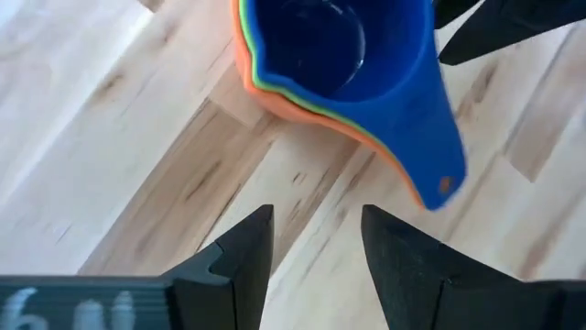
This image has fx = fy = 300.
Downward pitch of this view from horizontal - 75°
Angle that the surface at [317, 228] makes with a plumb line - 90°
